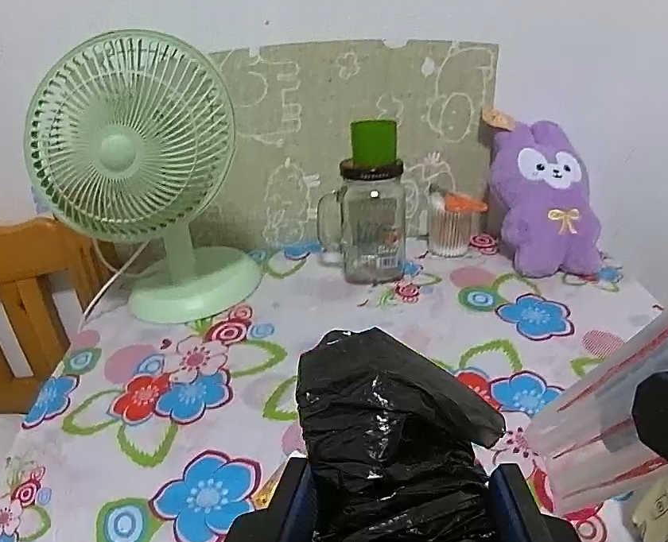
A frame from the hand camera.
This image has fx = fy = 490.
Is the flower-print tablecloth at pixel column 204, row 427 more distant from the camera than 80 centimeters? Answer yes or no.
No
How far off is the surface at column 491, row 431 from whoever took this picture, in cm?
11
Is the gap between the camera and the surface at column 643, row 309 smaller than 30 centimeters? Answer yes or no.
No
